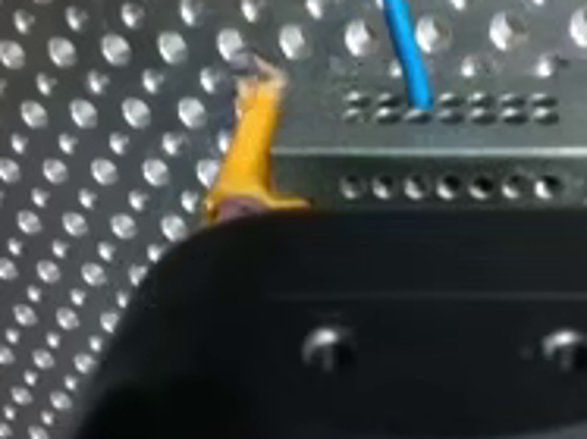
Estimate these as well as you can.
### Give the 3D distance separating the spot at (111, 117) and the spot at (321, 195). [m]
0.184

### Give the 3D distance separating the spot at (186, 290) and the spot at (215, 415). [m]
0.016

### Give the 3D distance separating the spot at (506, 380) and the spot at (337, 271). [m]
0.020

